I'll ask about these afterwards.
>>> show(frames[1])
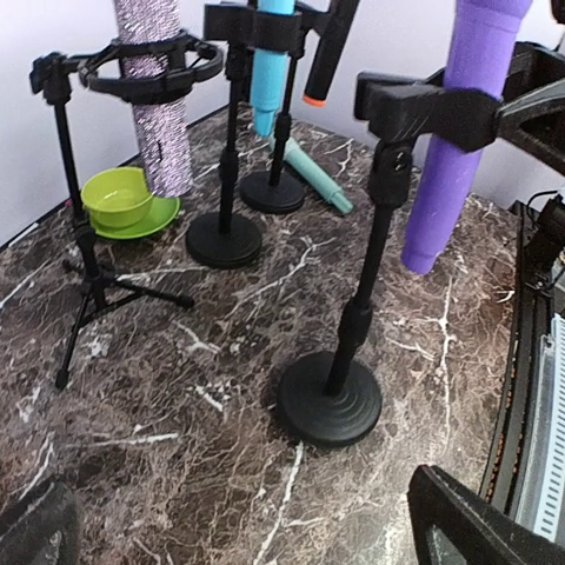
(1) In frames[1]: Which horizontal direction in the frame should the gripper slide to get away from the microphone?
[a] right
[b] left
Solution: b
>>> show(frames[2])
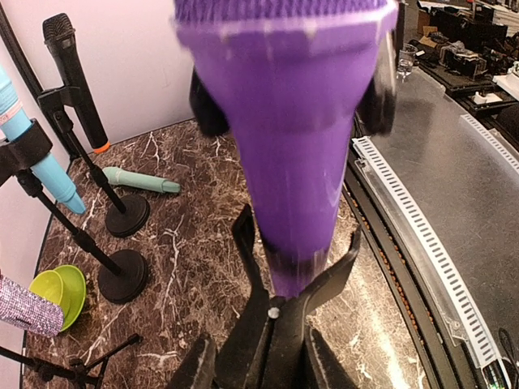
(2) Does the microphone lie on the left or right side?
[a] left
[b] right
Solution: a
